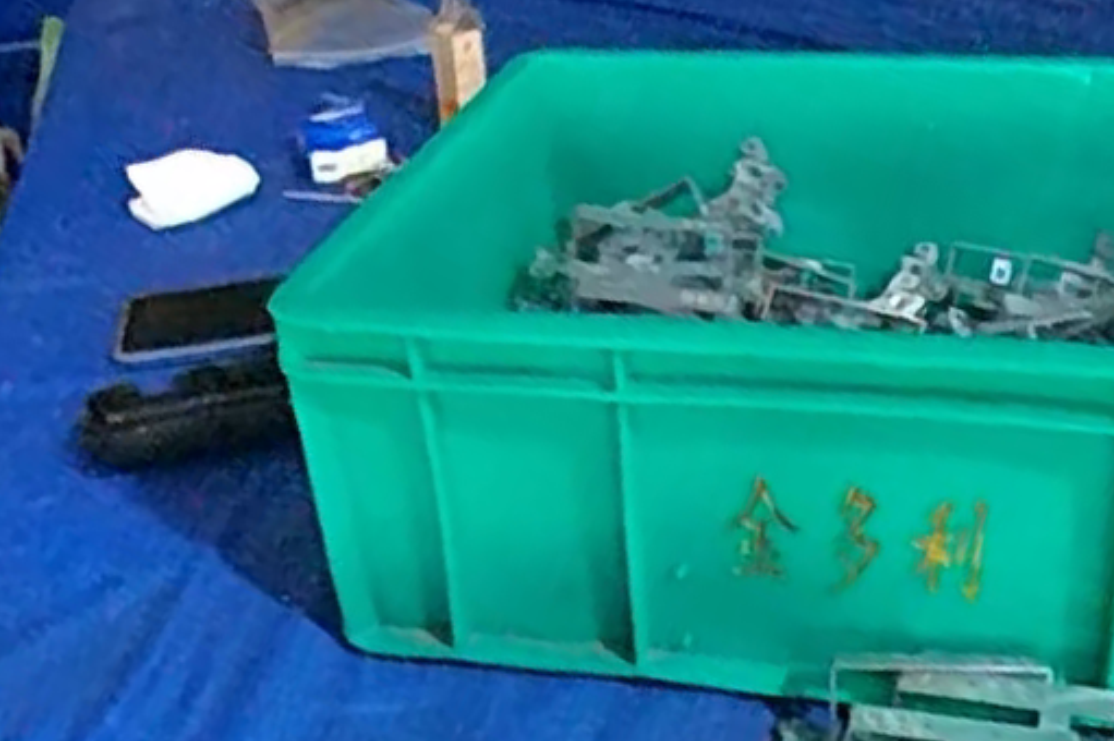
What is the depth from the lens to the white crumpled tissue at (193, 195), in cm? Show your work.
Edges: (126, 207), (257, 171)
Physical size parallel to the image plane: about 8.7 cm
Size in the image = sqrt((257 - 126)^2 + (207 - 171)^2) = 136 px
Focal length: about 1380 px
Distance from the camera = focal length * physical size / size in the image = 1380 * 8.7 / 136 = 88.3 cm
